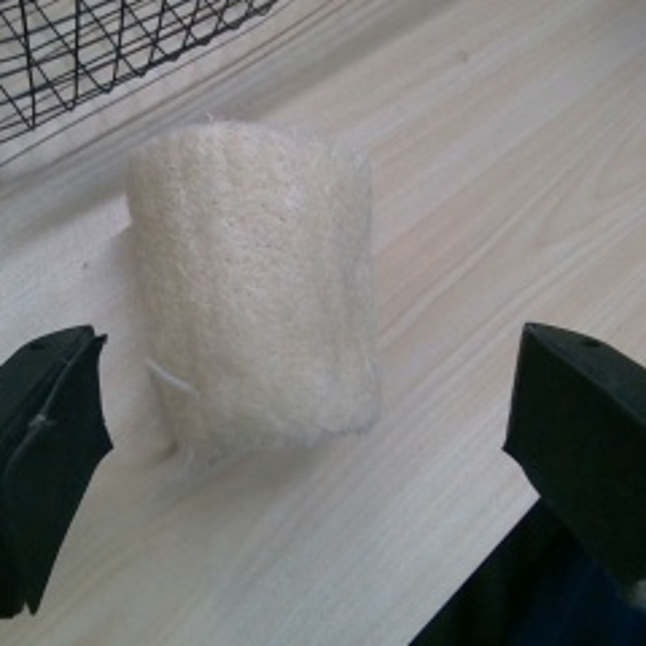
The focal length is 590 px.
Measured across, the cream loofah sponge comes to 56 millimeters.
